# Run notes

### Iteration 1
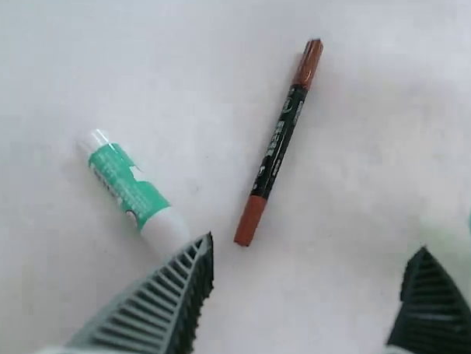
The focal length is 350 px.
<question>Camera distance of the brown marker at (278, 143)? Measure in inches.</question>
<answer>7.5 in</answer>

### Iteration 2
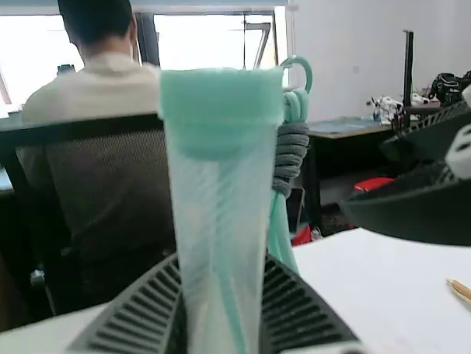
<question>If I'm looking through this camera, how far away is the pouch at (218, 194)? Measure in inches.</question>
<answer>4.6 in</answer>
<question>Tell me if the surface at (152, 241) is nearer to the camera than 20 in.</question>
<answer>no</answer>

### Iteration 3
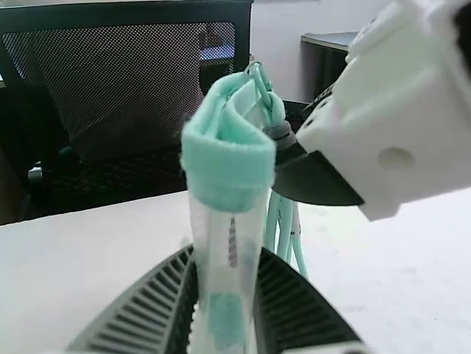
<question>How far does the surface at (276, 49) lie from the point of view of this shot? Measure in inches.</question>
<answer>87.5 in</answer>
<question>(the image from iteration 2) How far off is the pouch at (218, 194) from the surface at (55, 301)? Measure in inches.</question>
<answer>31.0 in</answer>
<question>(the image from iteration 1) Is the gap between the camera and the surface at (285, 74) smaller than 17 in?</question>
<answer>yes</answer>
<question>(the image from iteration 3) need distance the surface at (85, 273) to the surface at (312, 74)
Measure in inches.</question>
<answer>88.7 in</answer>
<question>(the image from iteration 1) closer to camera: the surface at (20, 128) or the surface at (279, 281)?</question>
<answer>the surface at (279, 281)</answer>
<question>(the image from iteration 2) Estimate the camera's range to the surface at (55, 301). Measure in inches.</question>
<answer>29.7 in</answer>
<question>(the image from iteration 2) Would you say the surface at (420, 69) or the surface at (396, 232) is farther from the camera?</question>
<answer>the surface at (420, 69)</answer>
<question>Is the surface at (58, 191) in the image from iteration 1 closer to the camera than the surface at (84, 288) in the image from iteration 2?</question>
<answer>yes</answer>
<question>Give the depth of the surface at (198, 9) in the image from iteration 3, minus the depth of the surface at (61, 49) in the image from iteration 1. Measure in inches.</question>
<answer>13.9 in</answer>
